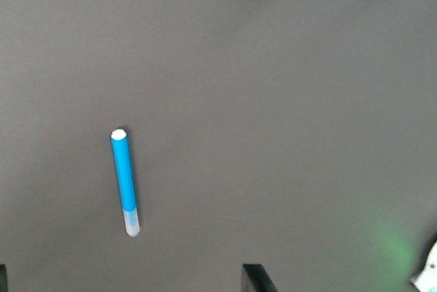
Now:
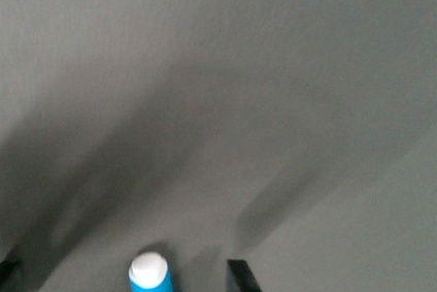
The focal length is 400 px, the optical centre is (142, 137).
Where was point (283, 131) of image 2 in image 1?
[174, 87]
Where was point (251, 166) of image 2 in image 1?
[161, 99]
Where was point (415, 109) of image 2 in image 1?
[233, 85]
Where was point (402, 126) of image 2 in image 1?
[227, 91]
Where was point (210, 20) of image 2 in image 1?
[144, 43]
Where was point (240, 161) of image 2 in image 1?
[156, 97]
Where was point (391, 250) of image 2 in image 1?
[229, 149]
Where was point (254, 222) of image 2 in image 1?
[162, 124]
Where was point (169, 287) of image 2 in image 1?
[124, 144]
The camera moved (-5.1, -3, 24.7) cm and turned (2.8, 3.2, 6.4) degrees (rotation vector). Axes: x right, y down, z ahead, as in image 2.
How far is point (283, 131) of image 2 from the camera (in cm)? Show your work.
Match in image 1: (174, 87)
Lens distortion: small
Without the rotation = (174, 87) rotated by (-2.8, -3.2, -6.4) degrees = (147, 105)
Shift in x = 147 − 283 = -136 px
Pixels from centre = 147 − 142 = 5 px
Depth = (focal length × move right − pixels from centre × move ahead) ÷ shift = (400 × (-5.1) − 5 × 24.7) ÷ (-136) = (-2040 − 123.5) ÷ (-136) = -2163.5 ÷ (-136) = 15.9 cm
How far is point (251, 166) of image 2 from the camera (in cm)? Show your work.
Match in image 1: (161, 99)
Lens distortion: small
Without the rotation = (161, 99) rotated by (-2.8, -3.2, -6.4) degrees = (135, 118)
Shift in x = 135 − 251 = -116 px
Pixels from centre = 135 − 142 = -7 px
Depth = (focal length × move right − pixels from centre × move ahead) ÷ shift = (400 × (-5.1) − (-7) × 24.7) ÷ (-116) = (-2040 − (-172.9)) ÷ (-116) = -1867.1 ÷ (-116) = 16.1 cm
